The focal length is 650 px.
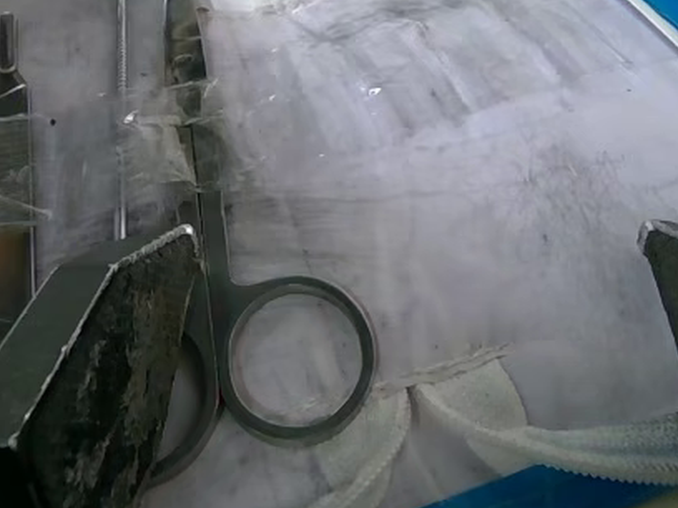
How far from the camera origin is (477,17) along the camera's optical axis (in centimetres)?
14.8

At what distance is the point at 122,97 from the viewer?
139 millimetres

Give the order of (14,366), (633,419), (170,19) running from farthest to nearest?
1. (170,19)
2. (633,419)
3. (14,366)

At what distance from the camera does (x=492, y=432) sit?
91mm

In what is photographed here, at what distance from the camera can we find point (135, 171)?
4.90 inches

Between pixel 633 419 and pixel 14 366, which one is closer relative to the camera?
pixel 14 366

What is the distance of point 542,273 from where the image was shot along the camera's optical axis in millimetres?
107

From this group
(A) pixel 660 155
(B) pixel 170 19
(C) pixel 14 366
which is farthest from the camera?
(B) pixel 170 19

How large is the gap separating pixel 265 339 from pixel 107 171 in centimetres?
4.8

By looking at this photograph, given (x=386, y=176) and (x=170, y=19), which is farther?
(x=170, y=19)

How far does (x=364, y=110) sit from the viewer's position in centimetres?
13.3

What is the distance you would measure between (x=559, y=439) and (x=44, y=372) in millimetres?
65

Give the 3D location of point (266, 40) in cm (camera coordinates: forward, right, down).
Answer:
(15.3, -1.8, -5.2)

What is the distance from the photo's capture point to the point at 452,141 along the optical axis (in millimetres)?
126

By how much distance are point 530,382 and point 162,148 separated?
0.266 ft

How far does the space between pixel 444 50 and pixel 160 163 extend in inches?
2.61

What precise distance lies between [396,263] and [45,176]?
0.07 m

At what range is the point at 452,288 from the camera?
0.356 feet

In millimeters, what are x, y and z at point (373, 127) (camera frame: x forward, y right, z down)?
(130, 7, -26)

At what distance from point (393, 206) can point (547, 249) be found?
28 mm

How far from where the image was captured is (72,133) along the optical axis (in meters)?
0.13

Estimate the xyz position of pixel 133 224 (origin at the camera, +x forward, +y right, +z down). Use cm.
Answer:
(11.7, -3.7, -0.5)

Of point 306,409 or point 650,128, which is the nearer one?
point 306,409
